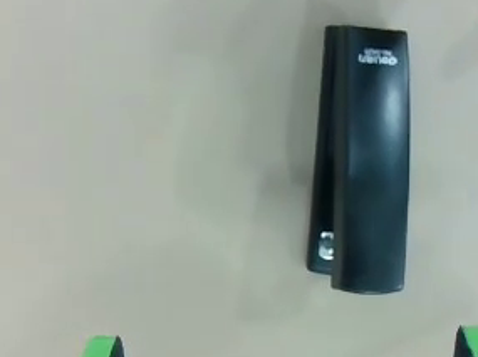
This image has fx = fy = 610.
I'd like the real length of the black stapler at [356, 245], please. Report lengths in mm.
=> 109 mm.
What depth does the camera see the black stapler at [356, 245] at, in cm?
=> 24.2 cm.
